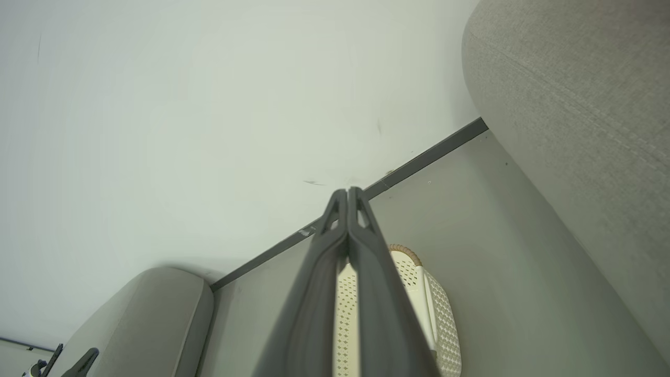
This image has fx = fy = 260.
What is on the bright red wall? The wall is white, with a few faint marks.
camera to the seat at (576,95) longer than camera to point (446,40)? No
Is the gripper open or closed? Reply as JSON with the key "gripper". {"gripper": "closed"}
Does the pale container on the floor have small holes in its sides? Yes, its sides are covered in small holes.
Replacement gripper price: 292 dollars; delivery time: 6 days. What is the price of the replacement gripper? The replacement gripper costs 292 dollars.
